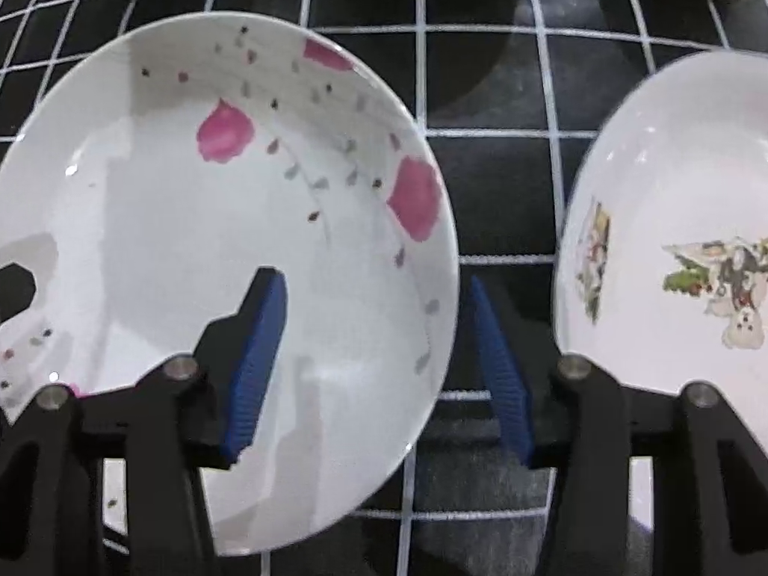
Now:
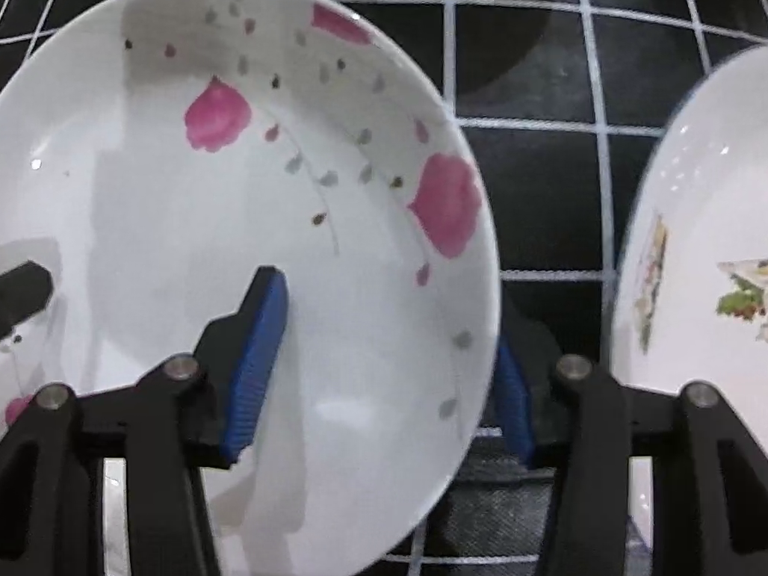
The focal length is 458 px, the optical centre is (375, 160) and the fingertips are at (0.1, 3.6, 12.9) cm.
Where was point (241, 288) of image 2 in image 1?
[242, 288]
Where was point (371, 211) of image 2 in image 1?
[356, 208]
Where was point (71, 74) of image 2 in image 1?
[97, 99]
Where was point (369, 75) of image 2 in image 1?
[352, 96]
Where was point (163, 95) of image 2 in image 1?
[178, 116]
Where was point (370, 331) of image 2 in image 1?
[356, 307]
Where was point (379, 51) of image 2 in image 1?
[359, 77]
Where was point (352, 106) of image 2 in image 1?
[339, 122]
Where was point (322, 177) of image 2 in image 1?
[315, 182]
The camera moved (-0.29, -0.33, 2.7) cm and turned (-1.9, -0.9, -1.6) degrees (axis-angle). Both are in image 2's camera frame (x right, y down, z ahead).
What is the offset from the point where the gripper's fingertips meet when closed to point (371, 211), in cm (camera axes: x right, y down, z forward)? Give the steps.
In image 1: (356, 208)
Lens distortion: small
With the camera's turn undone = (356, 208) rotated by (1.9, 0.9, 1.6) degrees = (362, 192)
Disparity in y = 192 - 211 = -19 px
Pixels from centre = 192 - 160 = 32 px
Depth = (focal length * move down - pixels from centre * move ahead) / disparity = (458 * (-0.33) - 32 * 2.7) / (-19) = (-151.14 - 86.4) / (-19) = -237.54 / (-19) = 12.5 cm
Right of the camera = (x - centre x) * depth / focal length = (371 - 375) * 12.5 / 458 = -0.1 cm
Down from the camera = (y - centre y) * depth / focal length = (211 - 160) * 12.5 / 458 = 1.4 cm
From the fingertips = (right, down, depth) - fingertips = (-0.1, 1.4, 12.5) - (0.1, 3.6, 12.9) = (-0.2, -2.2, -0.4) cm
Between the fingers? no
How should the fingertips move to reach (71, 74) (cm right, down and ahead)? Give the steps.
In image 1: (97, 99)
Lens distortion: too large to triangulate
Depth by eye: about 13.5 cm
Right of the camera: about -10.8 cm
Down from the camera: about -3.1 cm
From the fingertips = (right, down, depth) - fingertips = (-10.8, -3.1, 13.5) - (0.1, 3.6, 12.9) = (-10.9, -6.7, 0.6) cm
Between the fingers? no
